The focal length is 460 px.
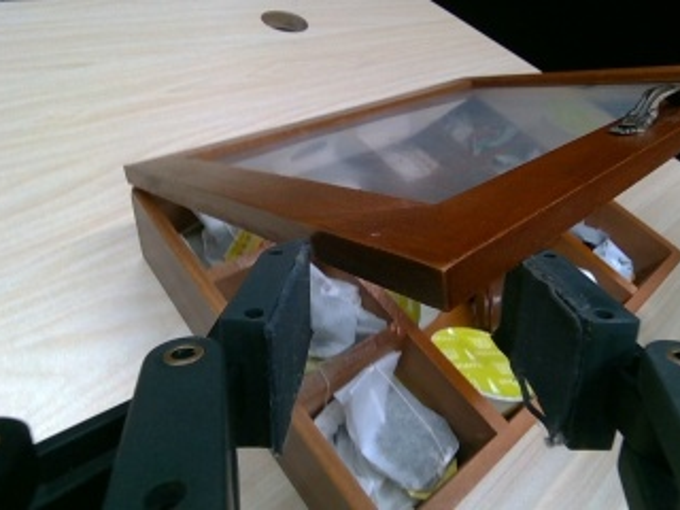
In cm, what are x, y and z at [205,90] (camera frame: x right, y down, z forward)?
(-10.8, -13.3, 37.9)

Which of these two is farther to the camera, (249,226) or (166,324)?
(166,324)

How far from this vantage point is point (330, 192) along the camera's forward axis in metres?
0.142

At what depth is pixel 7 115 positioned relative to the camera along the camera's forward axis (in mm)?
316

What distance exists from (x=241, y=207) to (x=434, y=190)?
0.199 feet

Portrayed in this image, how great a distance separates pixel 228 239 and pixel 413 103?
159 mm

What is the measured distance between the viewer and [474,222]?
91 mm

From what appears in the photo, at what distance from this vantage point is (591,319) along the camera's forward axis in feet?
0.226

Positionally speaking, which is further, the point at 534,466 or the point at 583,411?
the point at 534,466

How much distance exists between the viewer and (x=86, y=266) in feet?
0.829

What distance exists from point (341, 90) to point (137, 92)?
0.169m

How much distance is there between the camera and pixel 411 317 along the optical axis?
209 mm

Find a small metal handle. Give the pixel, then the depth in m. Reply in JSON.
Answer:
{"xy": [651, 105], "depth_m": 0.168}

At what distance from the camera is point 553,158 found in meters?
0.139

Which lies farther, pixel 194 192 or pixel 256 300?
pixel 194 192

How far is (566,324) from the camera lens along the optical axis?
74mm

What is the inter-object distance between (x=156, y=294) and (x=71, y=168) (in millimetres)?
112

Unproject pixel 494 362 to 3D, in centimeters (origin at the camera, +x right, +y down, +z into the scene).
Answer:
(7.3, 5.1, 21.4)
